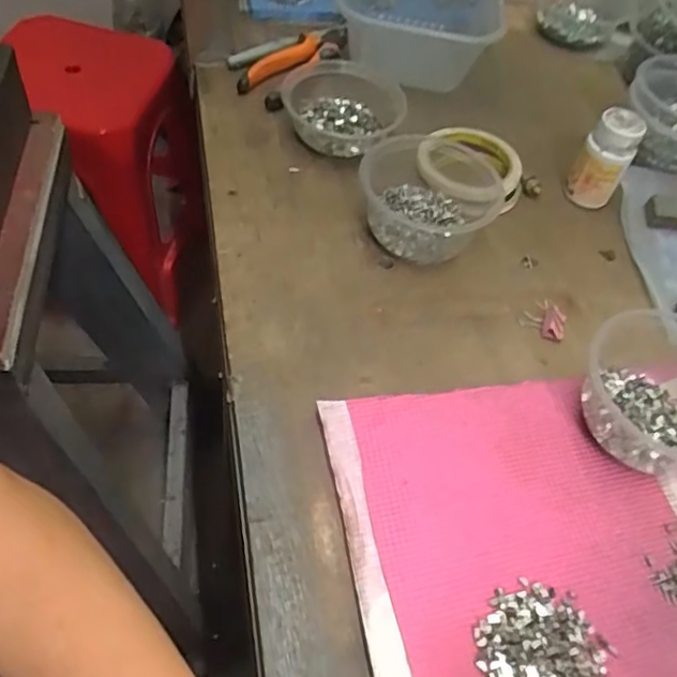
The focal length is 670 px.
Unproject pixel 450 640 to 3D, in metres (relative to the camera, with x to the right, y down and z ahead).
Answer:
(0.063, 0.169, 0.375)

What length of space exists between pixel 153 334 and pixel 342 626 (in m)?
0.676

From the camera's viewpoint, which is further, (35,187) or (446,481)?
(35,187)

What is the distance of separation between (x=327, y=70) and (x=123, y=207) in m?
0.689

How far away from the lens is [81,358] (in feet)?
3.503

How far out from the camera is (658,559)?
420mm

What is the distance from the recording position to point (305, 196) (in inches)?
23.05

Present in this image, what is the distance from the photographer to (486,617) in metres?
0.383

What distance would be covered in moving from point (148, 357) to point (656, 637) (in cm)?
80.8

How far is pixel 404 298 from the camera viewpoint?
54.1 cm

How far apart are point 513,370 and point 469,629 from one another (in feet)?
0.649

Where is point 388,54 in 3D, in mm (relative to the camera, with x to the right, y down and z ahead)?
(51, -290, 681)

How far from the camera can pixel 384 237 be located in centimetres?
55.0

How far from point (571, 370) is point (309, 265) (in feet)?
0.731

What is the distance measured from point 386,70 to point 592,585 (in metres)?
0.523

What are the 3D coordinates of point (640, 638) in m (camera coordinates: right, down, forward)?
(0.176, 0.175, 0.390)

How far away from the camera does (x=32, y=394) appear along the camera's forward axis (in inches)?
22.47

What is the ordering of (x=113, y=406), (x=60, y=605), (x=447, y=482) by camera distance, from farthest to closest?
(x=113, y=406)
(x=447, y=482)
(x=60, y=605)

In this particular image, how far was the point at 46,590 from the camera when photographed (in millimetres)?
320

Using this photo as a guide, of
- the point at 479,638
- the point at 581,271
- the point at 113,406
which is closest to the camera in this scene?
the point at 479,638

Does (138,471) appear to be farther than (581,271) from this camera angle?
Yes

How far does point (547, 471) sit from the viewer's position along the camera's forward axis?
44.8 cm

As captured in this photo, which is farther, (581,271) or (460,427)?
(581,271)
